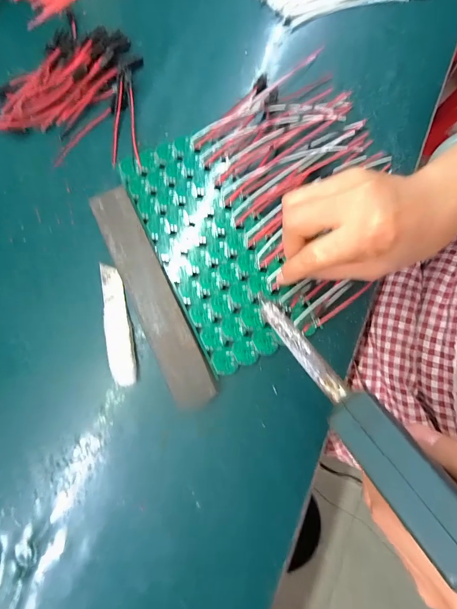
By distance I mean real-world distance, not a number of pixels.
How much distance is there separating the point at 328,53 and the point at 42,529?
49.9 cm

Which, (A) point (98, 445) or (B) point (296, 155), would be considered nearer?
(A) point (98, 445)

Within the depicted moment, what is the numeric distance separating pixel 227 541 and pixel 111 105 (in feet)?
1.32

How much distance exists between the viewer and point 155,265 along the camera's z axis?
10.63 inches

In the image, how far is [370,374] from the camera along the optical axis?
32.9 centimetres

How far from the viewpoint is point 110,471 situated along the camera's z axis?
25.2 centimetres

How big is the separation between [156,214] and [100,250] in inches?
2.56

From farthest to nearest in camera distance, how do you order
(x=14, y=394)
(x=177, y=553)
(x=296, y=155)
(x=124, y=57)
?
1. (x=124, y=57)
2. (x=296, y=155)
3. (x=14, y=394)
4. (x=177, y=553)

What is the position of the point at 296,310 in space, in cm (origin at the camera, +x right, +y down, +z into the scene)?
(5.7, 0.5, 27.0)

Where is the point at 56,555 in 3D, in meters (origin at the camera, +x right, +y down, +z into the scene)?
(-0.126, 0.185, 0.238)

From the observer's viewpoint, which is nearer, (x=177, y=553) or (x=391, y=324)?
(x=177, y=553)

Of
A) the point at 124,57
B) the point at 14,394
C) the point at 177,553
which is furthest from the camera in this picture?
the point at 124,57

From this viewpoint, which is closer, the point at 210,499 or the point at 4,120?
the point at 210,499

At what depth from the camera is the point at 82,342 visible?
28.9cm

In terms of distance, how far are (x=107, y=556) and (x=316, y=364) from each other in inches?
8.30

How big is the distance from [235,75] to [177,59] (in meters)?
0.07

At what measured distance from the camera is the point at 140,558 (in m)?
0.24

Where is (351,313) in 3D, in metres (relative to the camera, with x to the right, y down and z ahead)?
(0.108, 0.008, 0.283)

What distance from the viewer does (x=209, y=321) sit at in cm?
27.1

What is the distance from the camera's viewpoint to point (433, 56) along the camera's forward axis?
33.0 cm

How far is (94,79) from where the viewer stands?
318 millimetres

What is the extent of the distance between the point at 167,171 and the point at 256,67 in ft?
0.50

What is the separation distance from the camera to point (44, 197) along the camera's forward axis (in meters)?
0.30
